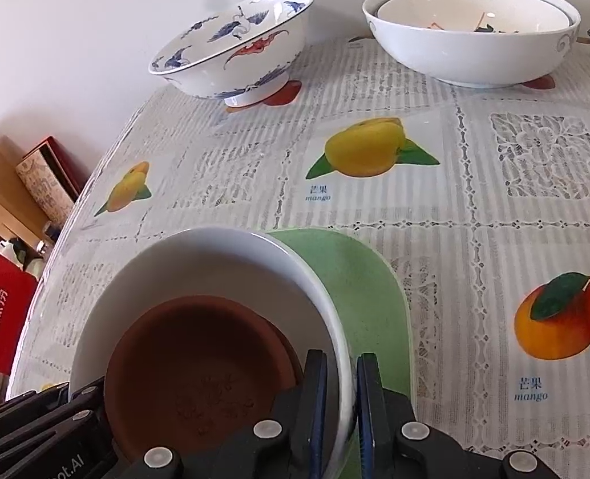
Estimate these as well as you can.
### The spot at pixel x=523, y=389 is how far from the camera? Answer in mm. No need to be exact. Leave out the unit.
123

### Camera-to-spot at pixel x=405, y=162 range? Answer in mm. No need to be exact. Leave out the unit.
222

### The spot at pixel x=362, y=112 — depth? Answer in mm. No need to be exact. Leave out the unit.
271

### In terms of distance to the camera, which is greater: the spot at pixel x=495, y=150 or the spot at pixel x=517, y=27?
spot at pixel x=517, y=27

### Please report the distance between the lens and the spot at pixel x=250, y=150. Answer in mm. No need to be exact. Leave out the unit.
290

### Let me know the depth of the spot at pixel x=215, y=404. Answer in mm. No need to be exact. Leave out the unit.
118

